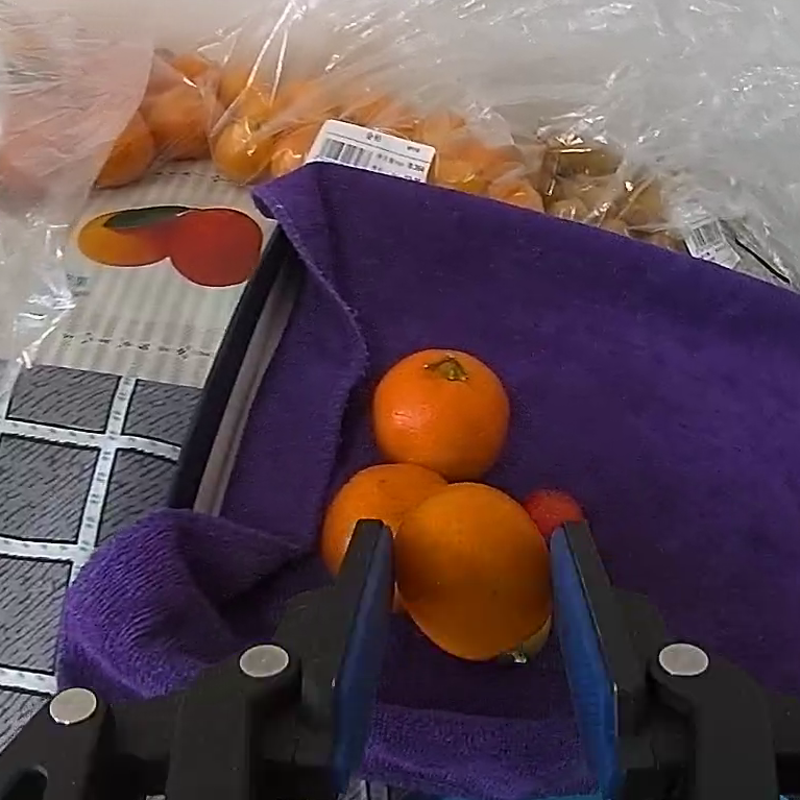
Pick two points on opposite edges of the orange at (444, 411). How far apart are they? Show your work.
Real span ≈ 4.1 cm
Edge pixels: (375, 388), (505, 433)
Span in the image = sqrt((505 - 375)^2 + (433 - 388)^2) = 138 px
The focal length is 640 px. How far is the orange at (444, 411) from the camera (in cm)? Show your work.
Depth = focal length * real span / span in the image = 640 * 4.1 / 138 = 19.0 cm
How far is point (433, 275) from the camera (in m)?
0.26
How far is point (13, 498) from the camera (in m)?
0.15
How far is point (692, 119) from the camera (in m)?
0.32
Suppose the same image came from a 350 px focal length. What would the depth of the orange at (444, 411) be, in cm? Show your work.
Depth = focal length * real span / span in the image = 350 * 4.1 / 138 = 10.4 cm
